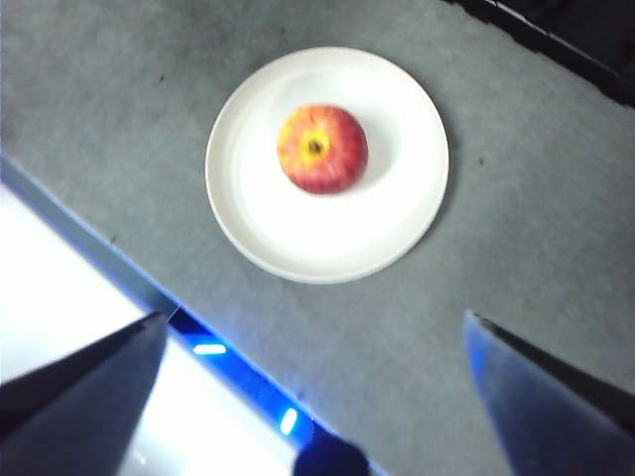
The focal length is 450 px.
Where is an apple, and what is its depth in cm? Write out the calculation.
Position in the image: (322, 148)
Opposite edges: (277, 149), (367, 149)
Apparent size = 367 - 277 = 90 px
True size ~ 6.9 cm
Depth = focal length * true size / apparent size = 450 * 6.9 / 90 = 34.5 cm
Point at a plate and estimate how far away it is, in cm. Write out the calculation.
Position in the image: (305, 237)
Opposite edges: (205, 165), (447, 165)
Apparent size = 447 - 205 = 242 px
True size ~ 20.2 cm
Depth = focal length * true size / apparent size = 450 * 20.2 / 242 = 37.6 cm
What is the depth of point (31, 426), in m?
0.066
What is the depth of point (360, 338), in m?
0.369
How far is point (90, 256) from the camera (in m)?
0.405
